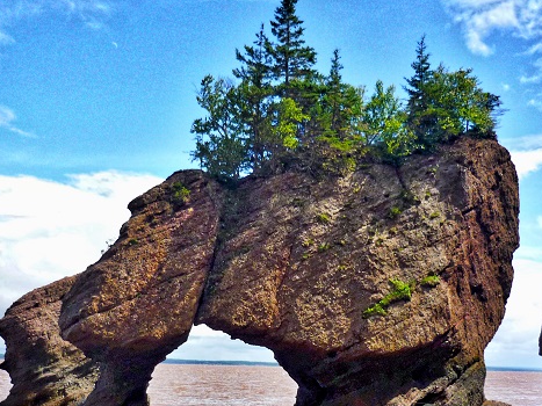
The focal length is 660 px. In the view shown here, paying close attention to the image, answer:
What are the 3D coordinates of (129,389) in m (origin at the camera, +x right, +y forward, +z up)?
(-7.06, 32.59, -9.28)

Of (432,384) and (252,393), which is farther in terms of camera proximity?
(252,393)

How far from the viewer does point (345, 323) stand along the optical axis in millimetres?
31266

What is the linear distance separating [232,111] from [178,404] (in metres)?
24.0

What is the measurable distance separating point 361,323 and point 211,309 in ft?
23.5

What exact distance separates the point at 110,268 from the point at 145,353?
176 inches

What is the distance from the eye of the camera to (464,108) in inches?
1499

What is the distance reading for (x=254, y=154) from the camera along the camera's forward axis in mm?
37468

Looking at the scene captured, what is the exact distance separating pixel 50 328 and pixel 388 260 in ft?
74.5

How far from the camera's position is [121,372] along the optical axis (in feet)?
106

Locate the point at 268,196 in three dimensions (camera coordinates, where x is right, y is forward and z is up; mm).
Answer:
(-127, 35222, 345)

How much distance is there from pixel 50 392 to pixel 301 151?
22.0m

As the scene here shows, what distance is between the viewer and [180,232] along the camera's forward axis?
33207mm

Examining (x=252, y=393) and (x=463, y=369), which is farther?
(x=252, y=393)

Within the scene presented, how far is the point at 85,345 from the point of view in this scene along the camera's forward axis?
3138cm

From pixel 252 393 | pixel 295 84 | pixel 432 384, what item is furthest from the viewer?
pixel 252 393

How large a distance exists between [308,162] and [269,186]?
2.58m

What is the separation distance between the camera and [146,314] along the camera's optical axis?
3099 cm

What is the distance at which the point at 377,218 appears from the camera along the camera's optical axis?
112 ft

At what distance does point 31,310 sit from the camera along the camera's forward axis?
1679 inches

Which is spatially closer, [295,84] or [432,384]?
[432,384]

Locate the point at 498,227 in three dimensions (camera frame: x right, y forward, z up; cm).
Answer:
(1295, 3760, -142)

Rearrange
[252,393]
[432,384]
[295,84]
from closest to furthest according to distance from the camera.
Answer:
[432,384] < [295,84] < [252,393]
